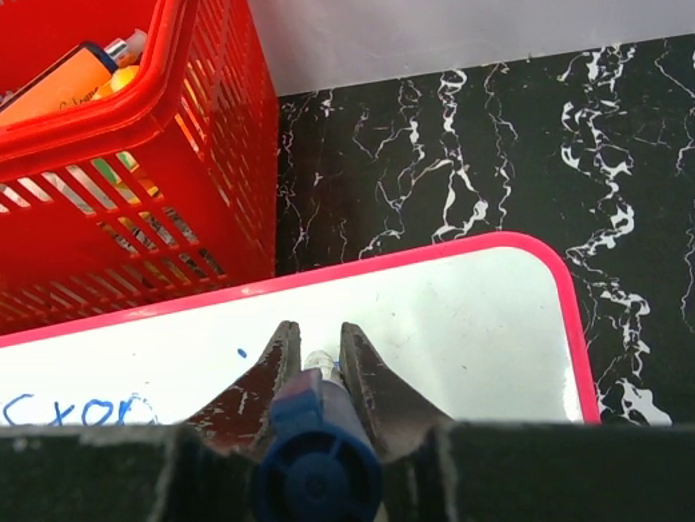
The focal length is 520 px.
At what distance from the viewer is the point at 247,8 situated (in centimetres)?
48.2

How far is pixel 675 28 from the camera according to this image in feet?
1.617

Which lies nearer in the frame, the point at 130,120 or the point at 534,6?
the point at 130,120

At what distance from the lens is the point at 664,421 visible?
327mm

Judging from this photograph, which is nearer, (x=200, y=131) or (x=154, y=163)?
(x=154, y=163)

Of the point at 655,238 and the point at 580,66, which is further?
the point at 580,66

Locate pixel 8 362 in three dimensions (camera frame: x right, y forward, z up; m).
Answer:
(-0.166, 0.247, -0.050)

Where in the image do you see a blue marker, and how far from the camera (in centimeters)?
(314, 473), 6.8 centimeters

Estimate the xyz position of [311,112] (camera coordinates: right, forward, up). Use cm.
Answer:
(-4.0, 57.0, 16.1)

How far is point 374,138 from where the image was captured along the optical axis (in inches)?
20.67

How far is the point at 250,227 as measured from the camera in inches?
15.24

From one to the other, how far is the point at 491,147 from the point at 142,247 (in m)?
0.314

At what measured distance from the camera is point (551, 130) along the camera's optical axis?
18.60 inches

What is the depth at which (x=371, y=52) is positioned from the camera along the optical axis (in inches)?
21.48

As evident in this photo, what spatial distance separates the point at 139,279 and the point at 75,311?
79mm

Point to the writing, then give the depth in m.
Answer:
(78,410), 0.240 m

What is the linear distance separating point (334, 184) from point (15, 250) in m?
0.275

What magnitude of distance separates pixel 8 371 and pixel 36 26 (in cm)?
40.1

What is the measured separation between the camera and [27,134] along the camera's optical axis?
234mm
